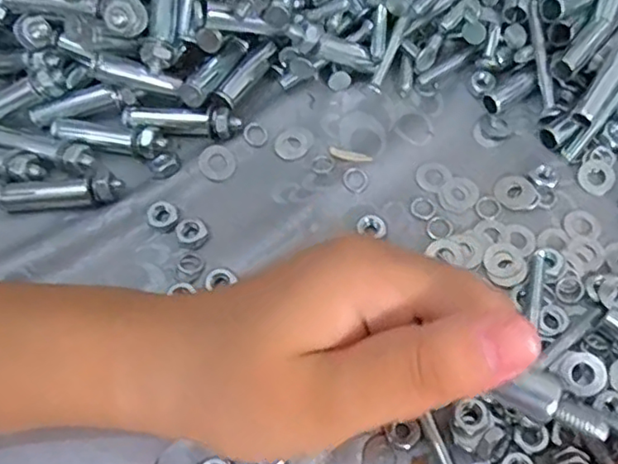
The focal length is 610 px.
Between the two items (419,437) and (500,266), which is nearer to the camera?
(419,437)

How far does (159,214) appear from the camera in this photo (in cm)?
27.7

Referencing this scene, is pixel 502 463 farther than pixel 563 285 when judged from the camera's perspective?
No

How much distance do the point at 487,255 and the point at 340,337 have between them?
0.126m

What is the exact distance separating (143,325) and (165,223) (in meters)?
0.097

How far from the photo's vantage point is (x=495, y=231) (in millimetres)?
268

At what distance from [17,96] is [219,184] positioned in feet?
0.343

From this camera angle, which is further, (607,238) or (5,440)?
(607,238)

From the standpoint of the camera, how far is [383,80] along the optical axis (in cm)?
30.5

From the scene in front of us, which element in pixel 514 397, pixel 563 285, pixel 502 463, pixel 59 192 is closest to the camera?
pixel 514 397

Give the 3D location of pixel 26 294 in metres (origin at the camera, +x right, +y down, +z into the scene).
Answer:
(-0.093, 0.021, 0.207)

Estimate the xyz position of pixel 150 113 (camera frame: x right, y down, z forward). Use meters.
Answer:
(-0.075, -0.056, 0.297)

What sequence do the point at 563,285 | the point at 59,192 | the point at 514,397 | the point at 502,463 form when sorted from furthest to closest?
the point at 59,192
the point at 563,285
the point at 502,463
the point at 514,397

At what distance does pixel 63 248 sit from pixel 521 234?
202 mm

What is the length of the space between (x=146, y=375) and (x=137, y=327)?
17mm

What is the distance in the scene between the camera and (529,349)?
14.0 centimetres

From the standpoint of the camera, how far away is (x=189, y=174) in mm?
289

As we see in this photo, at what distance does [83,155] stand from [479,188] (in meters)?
0.183

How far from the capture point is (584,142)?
0.279 m

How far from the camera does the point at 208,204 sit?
0.929 ft

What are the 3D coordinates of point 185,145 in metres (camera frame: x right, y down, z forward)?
(-0.059, -0.042, 0.300)

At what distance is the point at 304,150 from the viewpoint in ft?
0.968

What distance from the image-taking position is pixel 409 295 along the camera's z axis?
156mm
